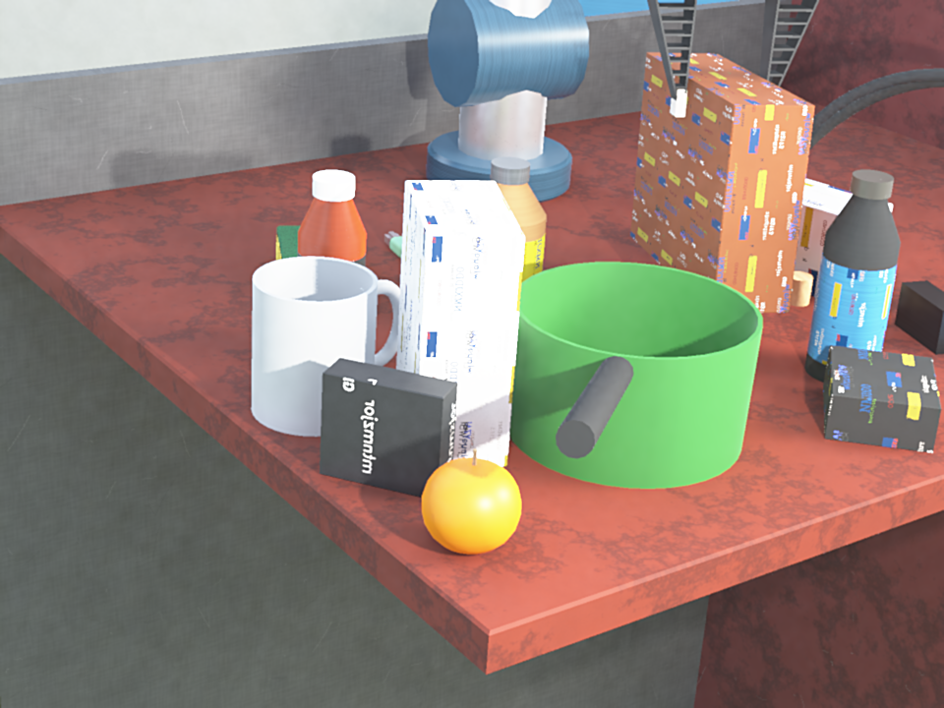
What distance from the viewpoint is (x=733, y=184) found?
1248mm

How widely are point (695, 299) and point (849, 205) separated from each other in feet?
0.459

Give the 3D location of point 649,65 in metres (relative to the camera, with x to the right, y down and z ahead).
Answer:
(0.147, -0.239, 1.415)

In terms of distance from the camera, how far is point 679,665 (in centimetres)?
239.3

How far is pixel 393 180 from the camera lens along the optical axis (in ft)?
5.502

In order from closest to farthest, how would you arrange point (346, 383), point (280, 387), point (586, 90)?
point (346, 383)
point (280, 387)
point (586, 90)

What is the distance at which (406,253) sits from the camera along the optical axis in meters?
1.162

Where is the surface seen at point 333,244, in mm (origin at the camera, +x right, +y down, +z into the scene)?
(-99, -79, 1230)

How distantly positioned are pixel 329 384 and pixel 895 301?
59.1 cm

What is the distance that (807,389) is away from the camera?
1.288m

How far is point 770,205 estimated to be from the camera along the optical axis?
4.134ft

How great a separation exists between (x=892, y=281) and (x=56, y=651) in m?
0.958

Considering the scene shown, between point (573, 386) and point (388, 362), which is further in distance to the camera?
point (388, 362)

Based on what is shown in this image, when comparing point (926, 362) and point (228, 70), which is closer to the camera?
point (926, 362)

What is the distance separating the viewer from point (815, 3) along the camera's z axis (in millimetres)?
1313

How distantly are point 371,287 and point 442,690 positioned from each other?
3.525 ft

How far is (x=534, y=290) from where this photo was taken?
120.9 centimetres
